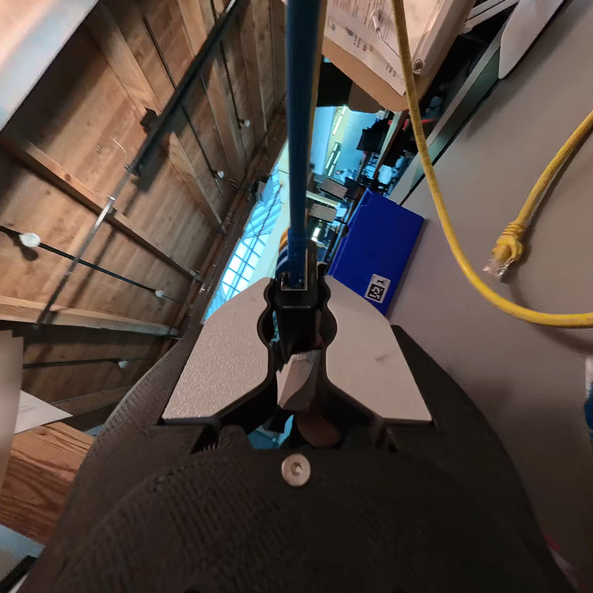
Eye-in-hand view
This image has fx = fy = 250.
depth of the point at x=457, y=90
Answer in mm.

The point at x=457, y=90 sits about 2493 millimetres away.

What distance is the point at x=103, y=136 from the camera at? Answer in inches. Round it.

Somewhere near 102 inches.

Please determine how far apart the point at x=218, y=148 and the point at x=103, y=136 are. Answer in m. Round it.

About 2.44 metres apart.

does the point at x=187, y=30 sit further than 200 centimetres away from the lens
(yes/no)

Yes

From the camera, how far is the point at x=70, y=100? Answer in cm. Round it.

Maybe 220 centimetres.

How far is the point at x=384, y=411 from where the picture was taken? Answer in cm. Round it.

About 6 centimetres.

